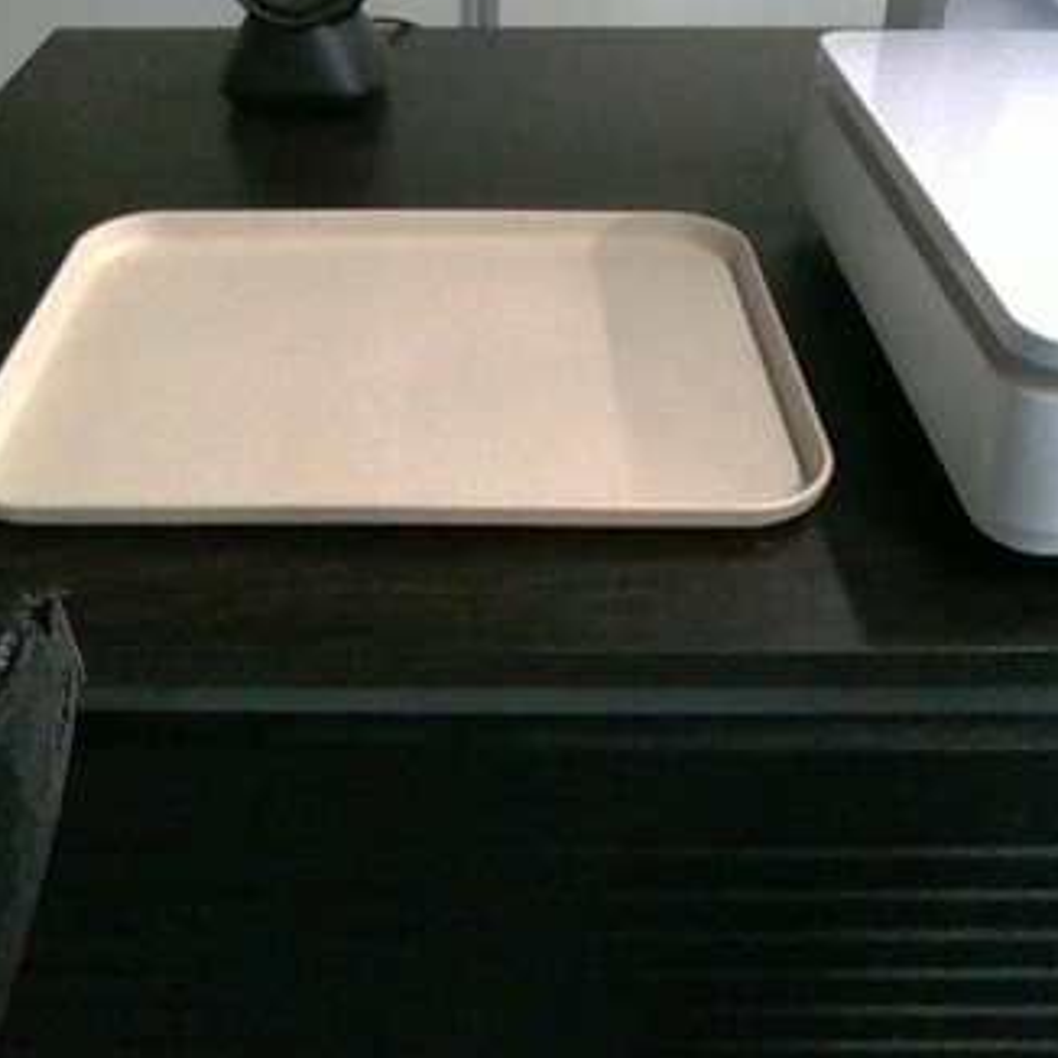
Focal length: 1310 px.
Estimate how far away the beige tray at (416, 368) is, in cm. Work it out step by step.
Actual span: about 30.0 cm
Opposite edges: (1, 368), (796, 368)
Span in the image = 796 - 1 = 795 px
Depth = focal length * actual span / span in the image = 1310 * 30.0 / 795 = 49.4 cm
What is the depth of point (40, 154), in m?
0.702
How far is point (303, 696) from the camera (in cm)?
38.7
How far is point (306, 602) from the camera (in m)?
0.402
